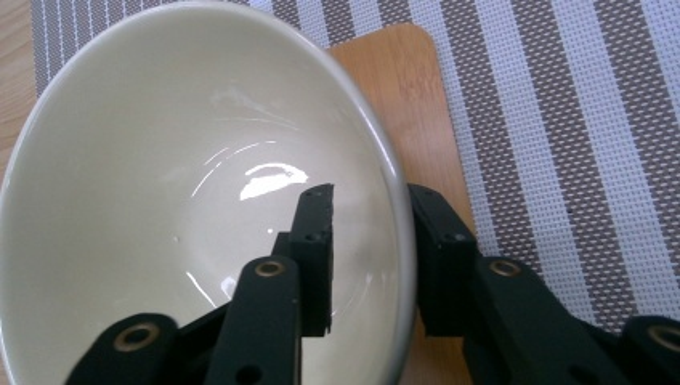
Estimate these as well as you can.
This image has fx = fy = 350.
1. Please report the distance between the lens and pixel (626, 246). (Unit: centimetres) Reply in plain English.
In camera coordinates, pixel (626, 246) has a depth of 11 cm.
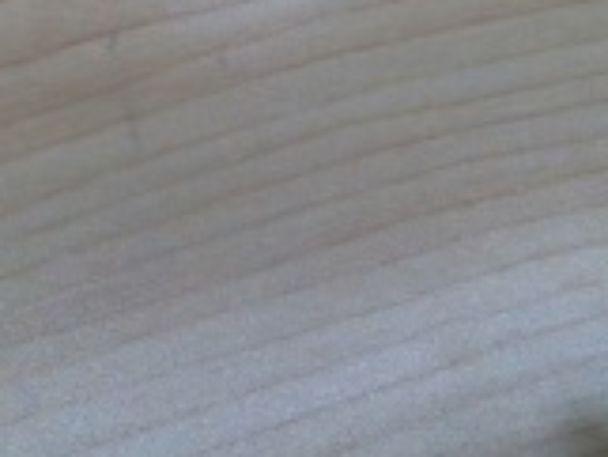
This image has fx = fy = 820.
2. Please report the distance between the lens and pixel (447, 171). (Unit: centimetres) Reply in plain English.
In camera coordinates, pixel (447, 171) has a depth of 12 cm.
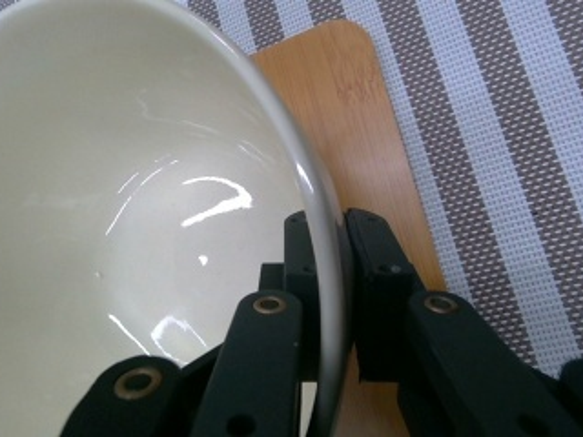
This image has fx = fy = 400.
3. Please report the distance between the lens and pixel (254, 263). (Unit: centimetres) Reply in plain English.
In camera coordinates, pixel (254, 263) has a depth of 13 cm.
